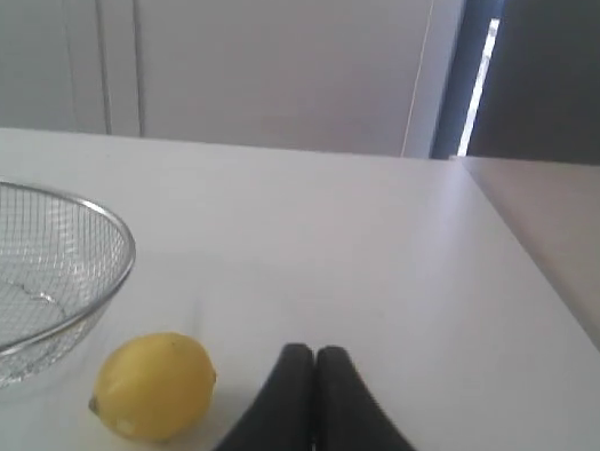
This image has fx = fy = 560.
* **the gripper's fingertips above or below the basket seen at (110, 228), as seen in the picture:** below
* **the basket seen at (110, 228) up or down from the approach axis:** down
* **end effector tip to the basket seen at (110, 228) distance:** 31.3 cm
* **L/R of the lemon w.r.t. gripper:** left
